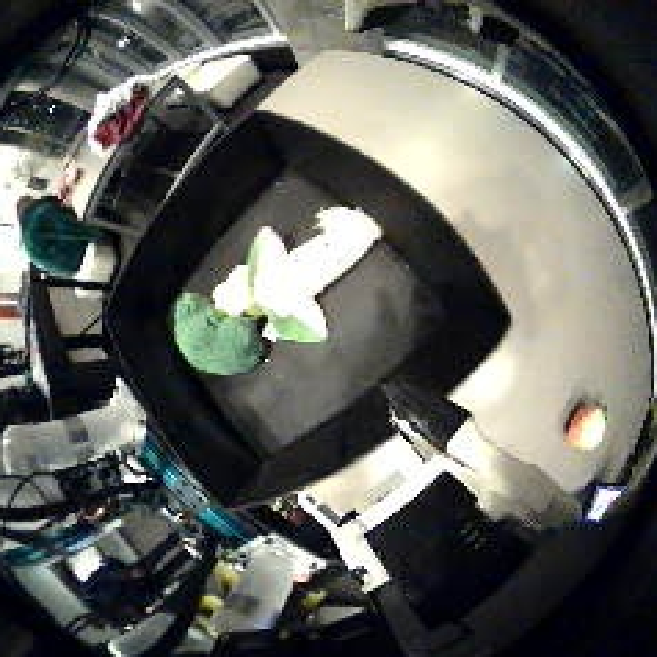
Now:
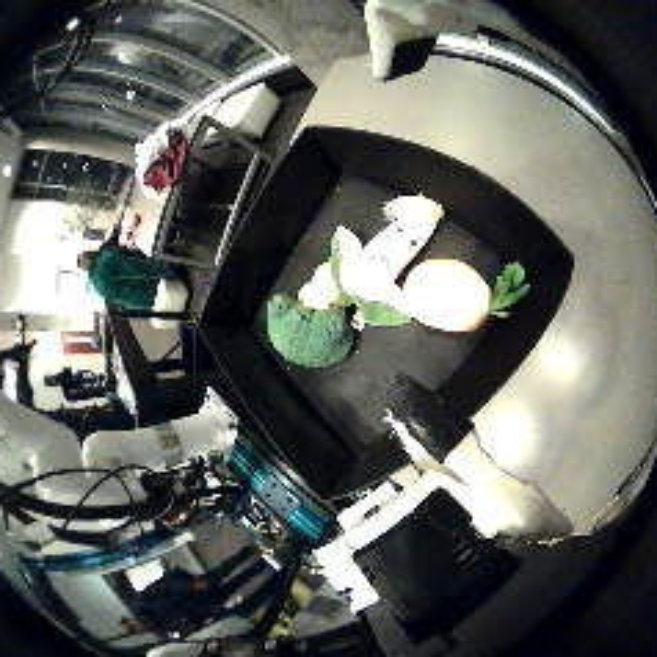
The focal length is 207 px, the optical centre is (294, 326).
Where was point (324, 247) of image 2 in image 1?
[246, 247]
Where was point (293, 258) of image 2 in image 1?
[213, 253]
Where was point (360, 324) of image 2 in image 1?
[272, 335]
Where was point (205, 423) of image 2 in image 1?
[115, 418]
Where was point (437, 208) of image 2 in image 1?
[374, 226]
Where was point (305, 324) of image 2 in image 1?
[211, 330]
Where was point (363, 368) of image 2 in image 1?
[271, 378]
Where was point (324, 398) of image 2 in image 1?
[232, 404]
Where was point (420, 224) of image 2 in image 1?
[352, 242]
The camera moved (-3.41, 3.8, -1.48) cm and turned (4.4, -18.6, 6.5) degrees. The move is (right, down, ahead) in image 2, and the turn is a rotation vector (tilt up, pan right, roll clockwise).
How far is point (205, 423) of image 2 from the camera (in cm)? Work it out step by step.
Match in image 1: (115, 418)
Lens distortion: too large to triangulate
Estimated depth ≈ 44.4 cm
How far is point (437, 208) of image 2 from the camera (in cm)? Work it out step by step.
Match in image 1: (374, 226)
Lens distortion: too large to triangulate
Estimated depth ≈ 22.2 cm
